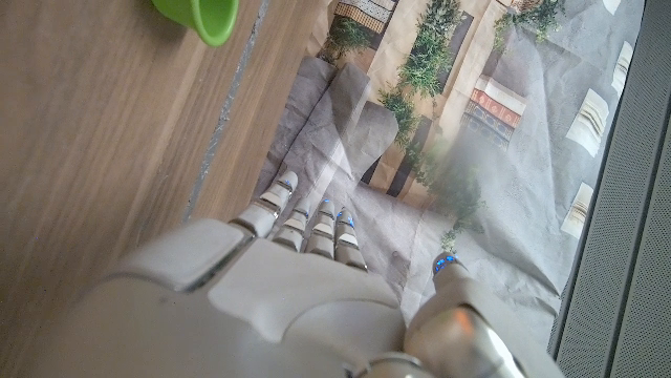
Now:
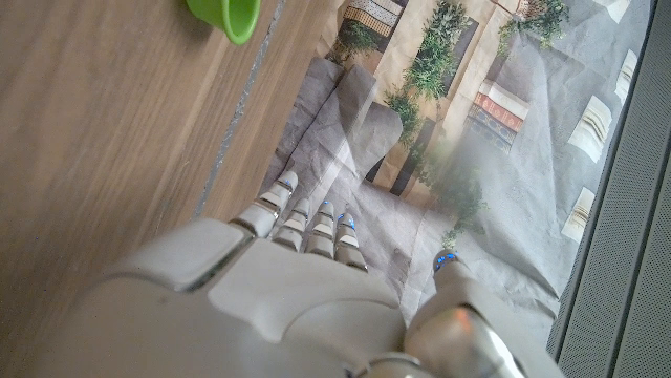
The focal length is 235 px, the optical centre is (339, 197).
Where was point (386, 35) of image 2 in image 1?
[379, 31]
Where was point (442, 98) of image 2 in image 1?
[438, 95]
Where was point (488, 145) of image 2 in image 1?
[485, 142]
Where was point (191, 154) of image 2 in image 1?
[170, 168]
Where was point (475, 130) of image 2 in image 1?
[472, 128]
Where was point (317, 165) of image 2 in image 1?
[311, 168]
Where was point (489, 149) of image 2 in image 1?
[486, 146]
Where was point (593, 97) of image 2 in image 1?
[590, 90]
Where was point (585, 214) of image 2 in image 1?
[584, 210]
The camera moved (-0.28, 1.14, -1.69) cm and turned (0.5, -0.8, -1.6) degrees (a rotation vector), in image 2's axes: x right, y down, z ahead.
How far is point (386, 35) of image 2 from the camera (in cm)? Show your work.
Same point in image 1: (379, 31)
Lens distortion: small, but non-square pixels can throw off triangulation
Depth by eye ≈ 56.3 cm
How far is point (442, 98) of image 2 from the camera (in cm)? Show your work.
Same point in image 1: (438, 95)
Lens distortion: small, but non-square pixels can throw off triangulation
Depth by eye ≈ 57.9 cm
